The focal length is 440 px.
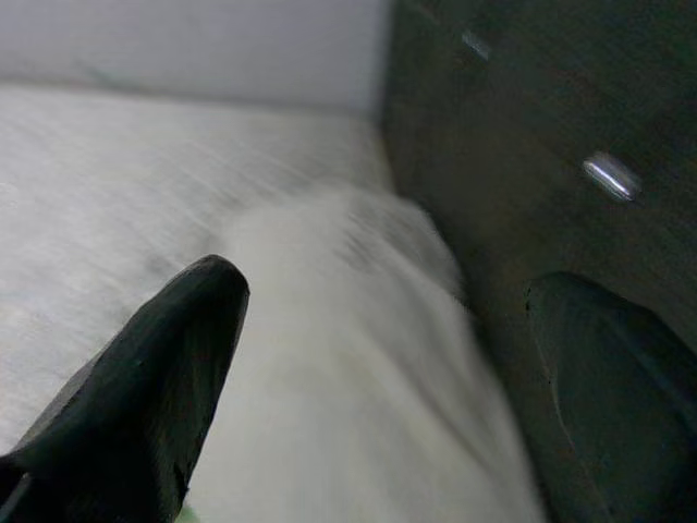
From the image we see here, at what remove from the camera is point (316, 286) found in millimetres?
411

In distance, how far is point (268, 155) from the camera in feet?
3.386

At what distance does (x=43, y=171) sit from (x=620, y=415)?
1065 mm

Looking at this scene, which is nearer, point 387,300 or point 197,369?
point 197,369

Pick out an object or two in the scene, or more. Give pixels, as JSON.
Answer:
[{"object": "headboard", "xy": [523, 132]}]

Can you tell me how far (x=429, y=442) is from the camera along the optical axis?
0.290 m

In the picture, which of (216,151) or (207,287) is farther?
(216,151)

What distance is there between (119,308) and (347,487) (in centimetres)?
46.2

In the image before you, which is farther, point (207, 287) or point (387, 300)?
point (387, 300)

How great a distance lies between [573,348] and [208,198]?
84.2 centimetres

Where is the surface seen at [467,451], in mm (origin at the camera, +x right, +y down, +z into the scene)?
(79, 129, 294)

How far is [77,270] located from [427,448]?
59.1cm

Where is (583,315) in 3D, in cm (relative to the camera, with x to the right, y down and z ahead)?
(4.3, 1.1, 8.2)

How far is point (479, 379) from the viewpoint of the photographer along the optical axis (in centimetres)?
35.5

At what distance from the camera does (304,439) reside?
0.926ft

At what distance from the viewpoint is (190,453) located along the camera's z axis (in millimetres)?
75

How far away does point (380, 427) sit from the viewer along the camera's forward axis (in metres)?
0.291

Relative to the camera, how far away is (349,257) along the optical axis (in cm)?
45.2
